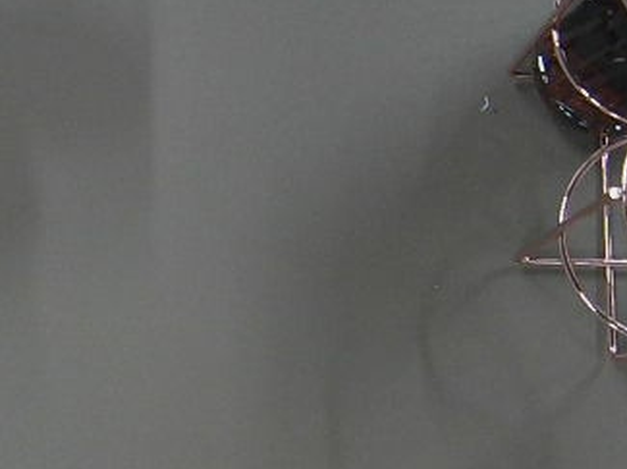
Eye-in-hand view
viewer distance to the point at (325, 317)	16.2 inches
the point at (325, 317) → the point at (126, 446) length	4.2 inches
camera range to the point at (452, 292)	16.5 inches
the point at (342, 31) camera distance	17.5 inches
